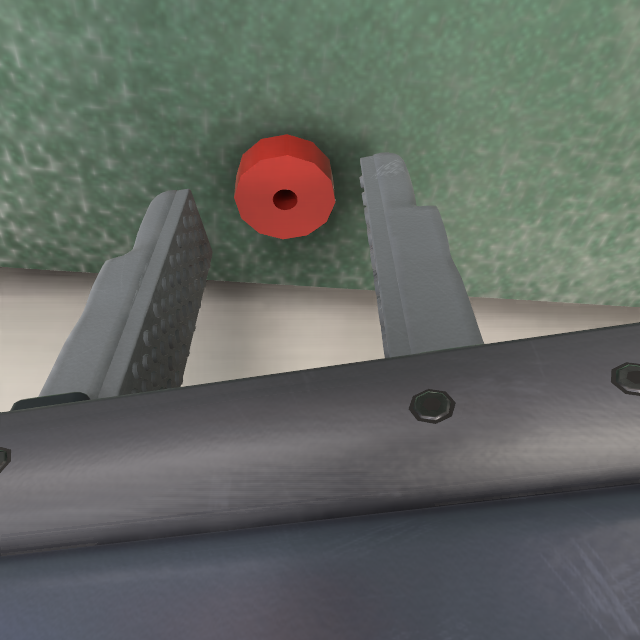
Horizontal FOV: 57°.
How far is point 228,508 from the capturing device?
0.057 meters

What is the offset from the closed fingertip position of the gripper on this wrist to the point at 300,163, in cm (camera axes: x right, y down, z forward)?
(0.5, -1.1, -0.2)

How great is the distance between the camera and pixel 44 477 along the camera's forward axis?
65mm

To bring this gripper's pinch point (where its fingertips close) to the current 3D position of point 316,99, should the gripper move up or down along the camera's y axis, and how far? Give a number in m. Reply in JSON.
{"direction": "up", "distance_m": 0.028}

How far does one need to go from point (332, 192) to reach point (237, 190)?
2.5 cm

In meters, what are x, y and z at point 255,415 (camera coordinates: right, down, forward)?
(-0.007, 0.011, 0.066)

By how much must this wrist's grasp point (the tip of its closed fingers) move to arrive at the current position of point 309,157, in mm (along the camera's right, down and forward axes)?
(7, -12, -1)

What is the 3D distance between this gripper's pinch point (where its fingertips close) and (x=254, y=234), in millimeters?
33

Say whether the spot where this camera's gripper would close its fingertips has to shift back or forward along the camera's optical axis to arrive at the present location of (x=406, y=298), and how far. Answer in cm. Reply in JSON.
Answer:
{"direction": "back", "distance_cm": 5.6}

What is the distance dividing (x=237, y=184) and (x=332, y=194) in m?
0.025

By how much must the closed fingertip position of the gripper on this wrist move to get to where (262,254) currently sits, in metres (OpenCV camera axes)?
(-0.009, 0.008, 0.038)

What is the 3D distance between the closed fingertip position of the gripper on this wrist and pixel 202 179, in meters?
0.031

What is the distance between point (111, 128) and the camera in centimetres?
15.7

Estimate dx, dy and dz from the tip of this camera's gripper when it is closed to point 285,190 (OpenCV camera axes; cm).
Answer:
(0.0, -0.7, 1.4)

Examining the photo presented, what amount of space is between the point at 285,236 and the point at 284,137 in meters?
0.027

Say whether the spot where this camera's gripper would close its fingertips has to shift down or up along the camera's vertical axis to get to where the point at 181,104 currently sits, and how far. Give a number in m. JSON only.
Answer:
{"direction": "up", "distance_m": 0.026}

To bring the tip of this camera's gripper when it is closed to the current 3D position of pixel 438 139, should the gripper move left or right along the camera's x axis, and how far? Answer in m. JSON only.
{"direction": "right", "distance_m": 0.042}

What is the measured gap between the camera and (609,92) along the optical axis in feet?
0.508

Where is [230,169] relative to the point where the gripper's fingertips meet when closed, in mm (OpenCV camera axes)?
(-16, -13, 14)

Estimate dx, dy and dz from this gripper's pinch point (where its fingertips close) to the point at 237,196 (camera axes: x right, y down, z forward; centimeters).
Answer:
(-1.2, -0.4, 0.4)
